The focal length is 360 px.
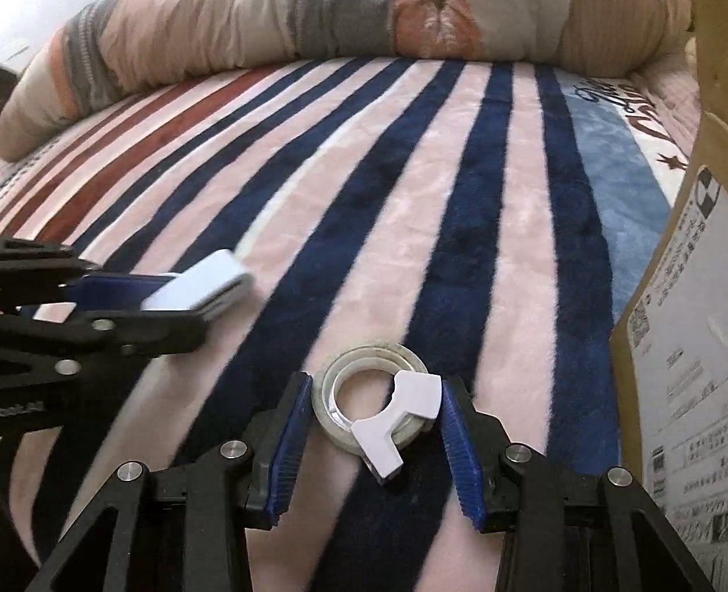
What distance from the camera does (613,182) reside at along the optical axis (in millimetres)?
196

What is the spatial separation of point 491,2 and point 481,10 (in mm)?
19

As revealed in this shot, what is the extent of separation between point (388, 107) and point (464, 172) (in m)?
0.137

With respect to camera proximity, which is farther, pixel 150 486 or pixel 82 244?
pixel 82 244

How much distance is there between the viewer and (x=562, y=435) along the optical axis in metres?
0.107

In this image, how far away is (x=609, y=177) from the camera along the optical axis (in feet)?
0.660

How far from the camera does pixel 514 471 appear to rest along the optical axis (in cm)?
6.9

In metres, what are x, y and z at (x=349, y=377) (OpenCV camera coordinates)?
(-0.005, 0.030, 0.130)

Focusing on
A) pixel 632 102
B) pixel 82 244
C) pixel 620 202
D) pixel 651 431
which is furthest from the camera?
pixel 632 102

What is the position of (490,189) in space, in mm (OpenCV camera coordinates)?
(76, -64, 199)

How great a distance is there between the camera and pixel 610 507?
5.2 centimetres

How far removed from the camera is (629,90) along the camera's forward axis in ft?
1.101

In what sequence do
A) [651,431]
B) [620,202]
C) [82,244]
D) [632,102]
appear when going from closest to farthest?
1. [651,431]
2. [620,202]
3. [82,244]
4. [632,102]

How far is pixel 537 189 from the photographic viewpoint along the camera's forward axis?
196mm

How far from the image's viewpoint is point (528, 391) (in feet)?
0.393

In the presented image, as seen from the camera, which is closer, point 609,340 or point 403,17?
point 609,340

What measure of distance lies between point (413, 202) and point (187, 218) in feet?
0.480

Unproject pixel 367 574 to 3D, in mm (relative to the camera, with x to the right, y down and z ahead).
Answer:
(1, 86, 85)

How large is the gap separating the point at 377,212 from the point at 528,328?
10.3cm

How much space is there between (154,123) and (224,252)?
370 mm

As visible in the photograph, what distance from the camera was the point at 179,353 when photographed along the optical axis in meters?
0.146

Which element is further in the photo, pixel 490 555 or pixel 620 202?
pixel 620 202

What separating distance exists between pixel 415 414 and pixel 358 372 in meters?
0.032
